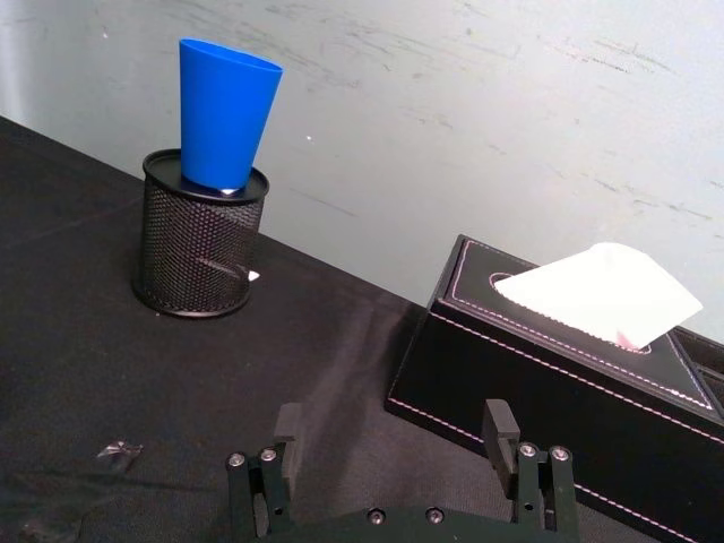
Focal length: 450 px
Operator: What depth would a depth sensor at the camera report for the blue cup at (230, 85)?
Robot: 25.6 cm
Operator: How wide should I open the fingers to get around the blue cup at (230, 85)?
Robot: 5.0 cm
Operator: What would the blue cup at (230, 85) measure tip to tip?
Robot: 9.2 cm
